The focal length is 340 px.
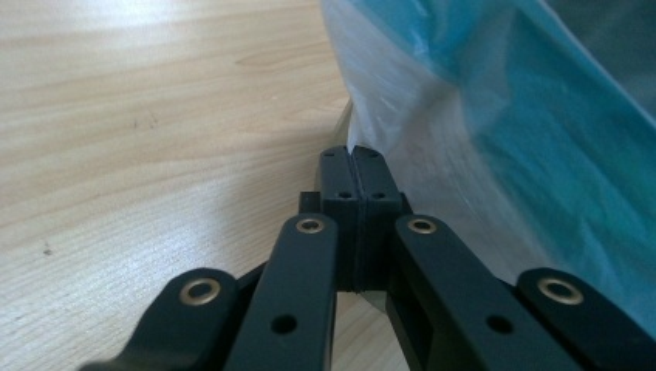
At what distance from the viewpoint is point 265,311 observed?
5.4 cm

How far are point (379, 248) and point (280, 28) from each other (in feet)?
0.794

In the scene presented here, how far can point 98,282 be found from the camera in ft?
0.507

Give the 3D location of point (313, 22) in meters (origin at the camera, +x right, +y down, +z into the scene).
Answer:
(-0.013, -0.144, 0.295)

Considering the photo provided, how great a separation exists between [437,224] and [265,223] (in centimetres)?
13.3

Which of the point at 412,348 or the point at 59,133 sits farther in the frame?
the point at 59,133

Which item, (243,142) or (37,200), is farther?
(243,142)

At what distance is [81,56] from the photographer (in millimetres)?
201

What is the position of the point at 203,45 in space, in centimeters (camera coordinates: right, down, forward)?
(-8.9, -10.0, 23.8)

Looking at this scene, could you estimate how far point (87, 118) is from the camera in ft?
0.609

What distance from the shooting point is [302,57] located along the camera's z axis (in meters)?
0.269

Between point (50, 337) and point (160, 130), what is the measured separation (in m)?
0.114

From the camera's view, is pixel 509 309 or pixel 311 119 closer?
pixel 509 309

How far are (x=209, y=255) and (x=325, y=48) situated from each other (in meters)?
0.197

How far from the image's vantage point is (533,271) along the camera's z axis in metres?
0.065

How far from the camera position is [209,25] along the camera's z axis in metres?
0.249

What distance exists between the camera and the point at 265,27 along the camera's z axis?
0.270 meters

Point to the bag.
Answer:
(495, 132)
